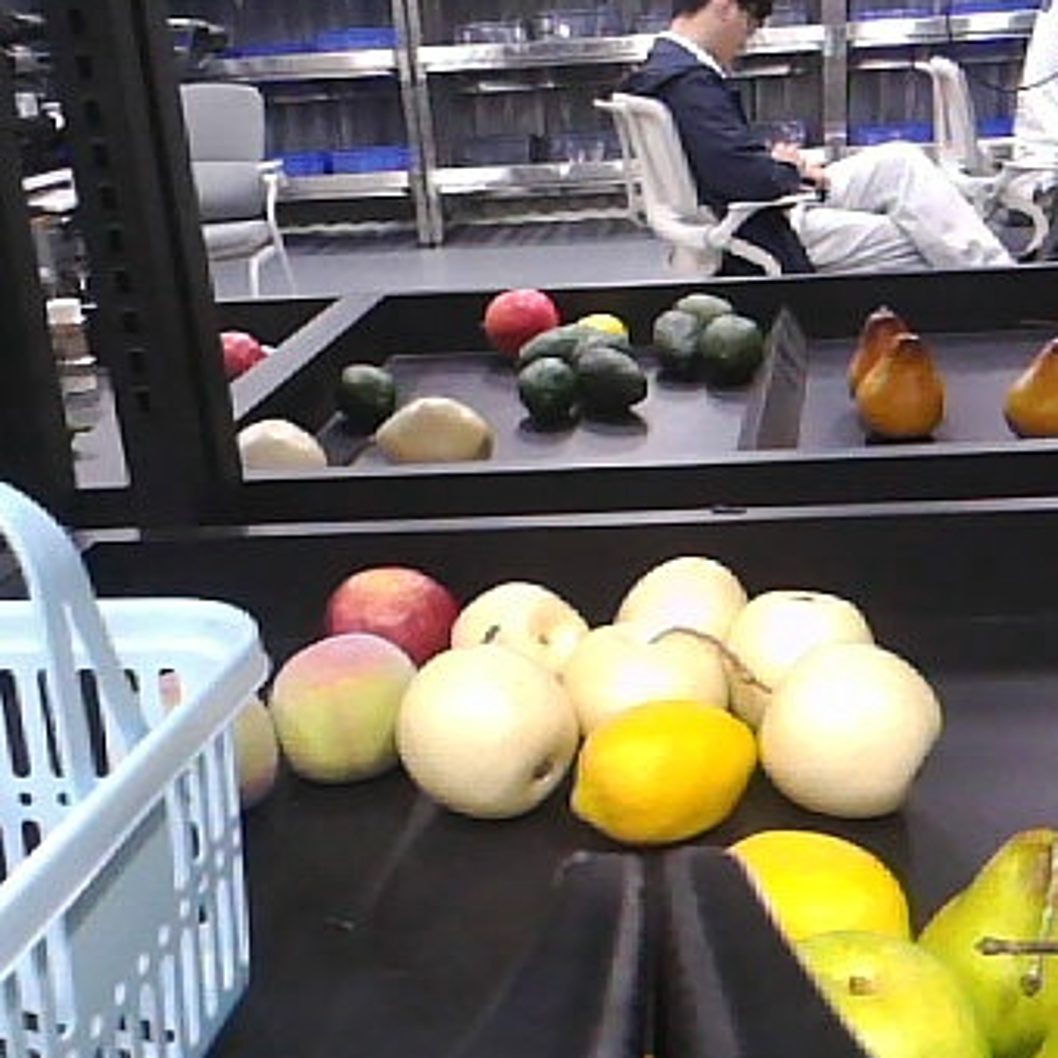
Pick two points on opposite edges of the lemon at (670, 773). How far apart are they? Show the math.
Real size: about 8.1 cm
Endpoints: (577, 773), (751, 773)
Size in the image = 751 - 577 = 174 px
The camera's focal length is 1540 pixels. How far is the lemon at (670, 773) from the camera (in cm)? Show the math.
Depth = focal length * real size / size in the image = 1540 * 8.1 / 174 = 71.7 cm
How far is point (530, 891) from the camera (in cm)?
67.5
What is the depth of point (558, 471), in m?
1.03
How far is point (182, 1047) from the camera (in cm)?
54.3
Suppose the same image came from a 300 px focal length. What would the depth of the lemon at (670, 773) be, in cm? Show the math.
Depth = focal length * real size / size in the image = 300 * 8.1 / 174 = 14.0 cm
